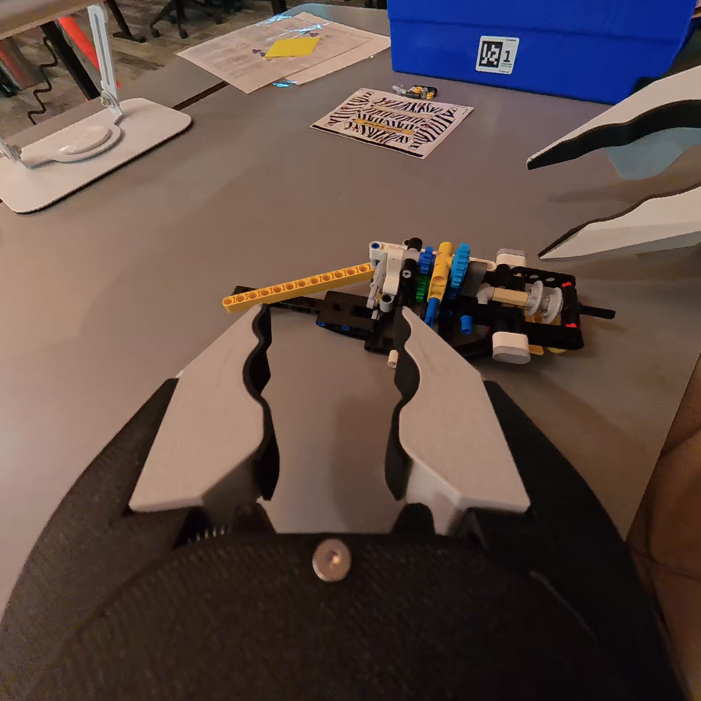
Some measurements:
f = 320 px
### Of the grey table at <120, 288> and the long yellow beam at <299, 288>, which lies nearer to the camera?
the long yellow beam

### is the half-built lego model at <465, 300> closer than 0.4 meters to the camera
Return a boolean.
true

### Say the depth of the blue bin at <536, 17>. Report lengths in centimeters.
29.8 centimeters

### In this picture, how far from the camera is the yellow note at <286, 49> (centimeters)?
49.2 centimeters

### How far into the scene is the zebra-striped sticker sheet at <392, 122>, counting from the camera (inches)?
13.6 inches

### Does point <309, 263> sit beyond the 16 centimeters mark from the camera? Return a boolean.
true

